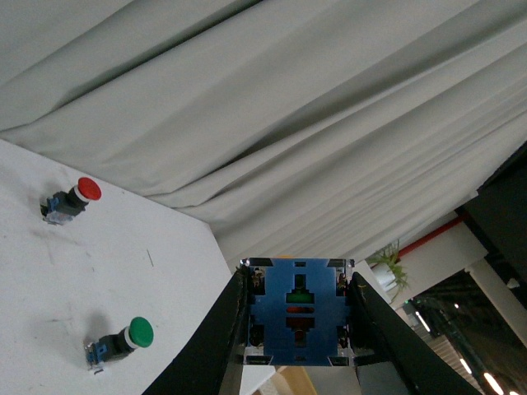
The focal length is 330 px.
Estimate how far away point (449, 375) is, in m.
0.062
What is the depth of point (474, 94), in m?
0.845
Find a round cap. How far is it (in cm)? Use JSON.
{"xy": [142, 332], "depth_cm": 40.7}
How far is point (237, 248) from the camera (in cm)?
103.5
